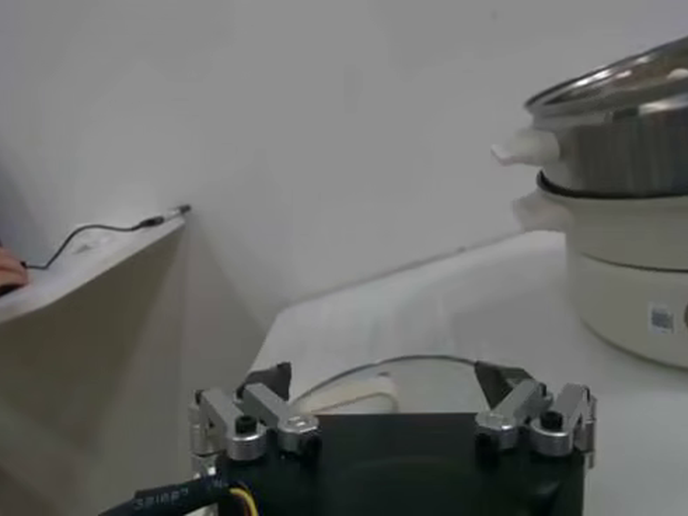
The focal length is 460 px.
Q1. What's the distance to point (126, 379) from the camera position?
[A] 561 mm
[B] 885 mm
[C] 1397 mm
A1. B

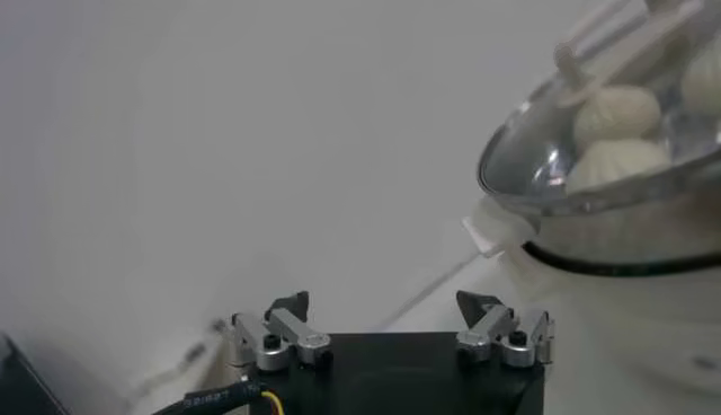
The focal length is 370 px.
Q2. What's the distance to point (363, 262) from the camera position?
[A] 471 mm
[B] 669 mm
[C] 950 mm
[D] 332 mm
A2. B

